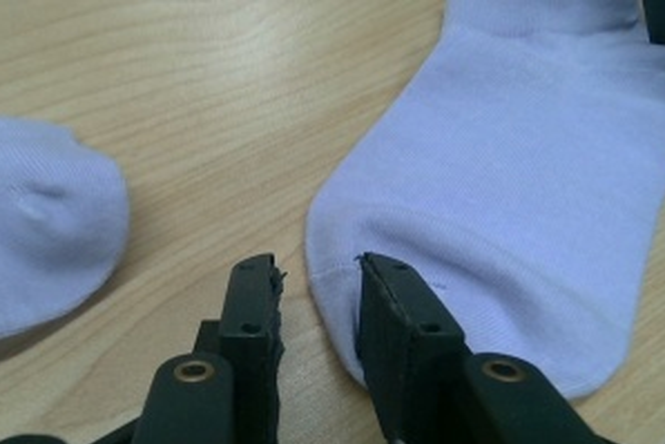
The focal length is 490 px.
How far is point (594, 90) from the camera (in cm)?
15.8
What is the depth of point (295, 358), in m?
0.11
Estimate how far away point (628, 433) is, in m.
0.10
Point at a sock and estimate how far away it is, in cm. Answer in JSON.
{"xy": [498, 184], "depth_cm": 12.6}
